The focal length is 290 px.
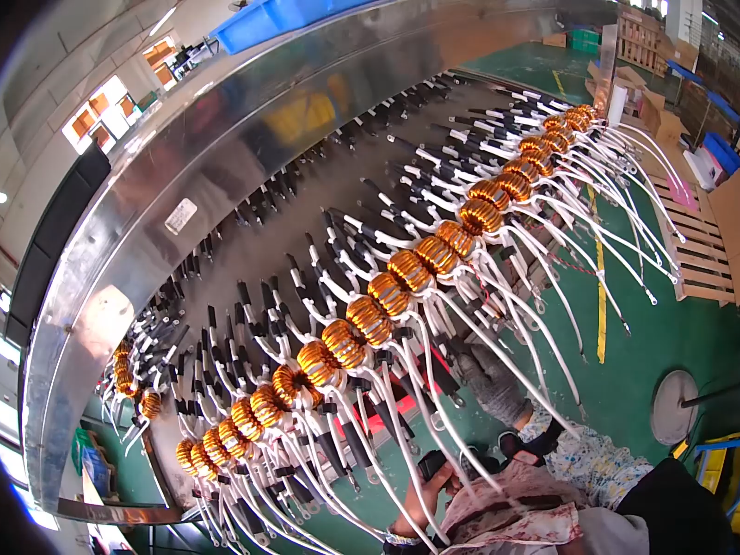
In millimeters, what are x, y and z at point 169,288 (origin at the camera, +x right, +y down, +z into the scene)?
(-595, 31, 688)

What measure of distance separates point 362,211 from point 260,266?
260mm

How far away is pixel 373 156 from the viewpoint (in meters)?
0.70

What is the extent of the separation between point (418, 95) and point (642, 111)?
110.32 inches

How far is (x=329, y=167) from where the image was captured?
2.570 ft

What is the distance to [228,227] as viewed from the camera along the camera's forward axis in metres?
0.73

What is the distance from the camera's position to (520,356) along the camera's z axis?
109.1cm

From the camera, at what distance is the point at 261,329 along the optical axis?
0.48 metres

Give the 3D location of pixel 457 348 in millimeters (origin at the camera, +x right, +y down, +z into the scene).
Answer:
(123, 101, 380)

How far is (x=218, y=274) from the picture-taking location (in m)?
0.68

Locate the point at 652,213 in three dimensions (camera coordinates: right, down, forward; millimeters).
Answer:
(599, -140, 367)

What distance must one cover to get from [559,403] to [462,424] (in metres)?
0.47

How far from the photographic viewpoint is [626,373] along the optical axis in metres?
0.88

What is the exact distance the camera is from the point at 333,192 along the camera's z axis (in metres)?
0.68

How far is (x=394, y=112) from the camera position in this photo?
0.76 metres
